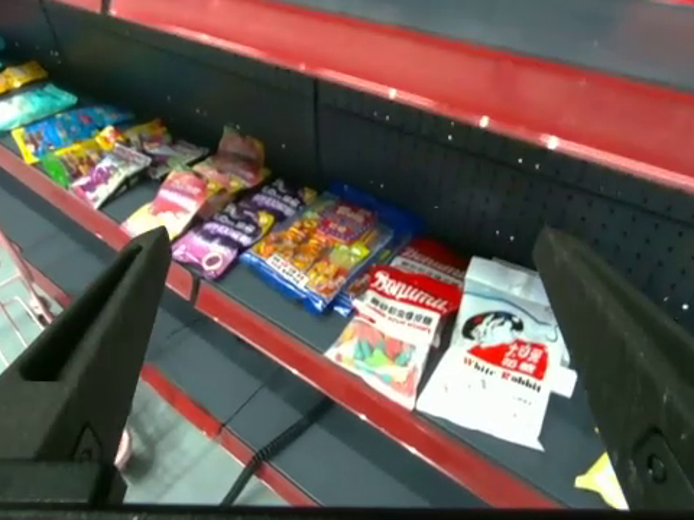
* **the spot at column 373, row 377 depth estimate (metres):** 0.590
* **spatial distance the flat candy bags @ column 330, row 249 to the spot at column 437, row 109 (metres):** 0.436
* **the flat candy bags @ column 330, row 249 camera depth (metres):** 0.715
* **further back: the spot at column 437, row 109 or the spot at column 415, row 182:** spot at column 415, row 182
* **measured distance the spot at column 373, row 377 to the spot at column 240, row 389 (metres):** 0.532
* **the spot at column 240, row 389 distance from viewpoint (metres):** 1.030
